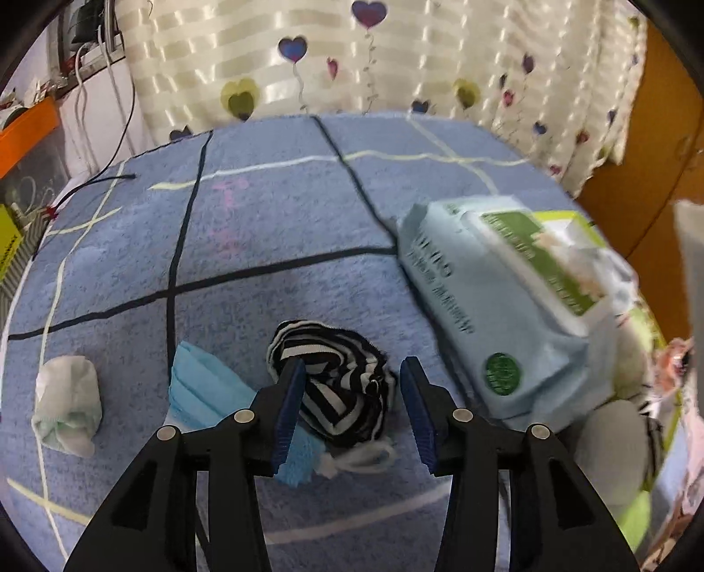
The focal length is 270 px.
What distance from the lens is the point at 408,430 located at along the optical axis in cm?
12.8

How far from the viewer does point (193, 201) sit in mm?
221

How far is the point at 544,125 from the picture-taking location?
1.825 feet

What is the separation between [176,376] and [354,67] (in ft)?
1.815

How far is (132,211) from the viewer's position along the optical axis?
0.692ft

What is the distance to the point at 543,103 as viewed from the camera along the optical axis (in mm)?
491

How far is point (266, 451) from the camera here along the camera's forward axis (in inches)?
2.54

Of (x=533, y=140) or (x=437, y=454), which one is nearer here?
(x=437, y=454)

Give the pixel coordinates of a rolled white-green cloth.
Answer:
(66, 405)

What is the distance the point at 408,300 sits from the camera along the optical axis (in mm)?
174

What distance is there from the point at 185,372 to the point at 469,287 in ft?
0.492

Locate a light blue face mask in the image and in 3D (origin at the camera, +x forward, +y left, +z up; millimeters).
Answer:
(207, 392), at (101, 62, -42)

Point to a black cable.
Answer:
(129,176)

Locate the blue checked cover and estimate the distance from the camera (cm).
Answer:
(286, 220), 20.9 cm

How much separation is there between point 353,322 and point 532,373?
0.105 metres

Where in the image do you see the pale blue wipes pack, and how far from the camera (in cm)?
(506, 299), 11.7 cm

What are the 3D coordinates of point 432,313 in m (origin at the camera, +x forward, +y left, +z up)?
(0.169, -0.053, -0.012)

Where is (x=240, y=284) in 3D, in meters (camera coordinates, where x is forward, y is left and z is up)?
(0.169, 0.073, 0.007)

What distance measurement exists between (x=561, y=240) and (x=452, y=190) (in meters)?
0.154

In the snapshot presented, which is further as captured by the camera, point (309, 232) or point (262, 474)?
point (309, 232)

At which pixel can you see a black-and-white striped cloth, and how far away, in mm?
(335, 387), 119 mm

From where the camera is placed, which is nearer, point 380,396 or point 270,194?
point 380,396

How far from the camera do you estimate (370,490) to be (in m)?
0.109
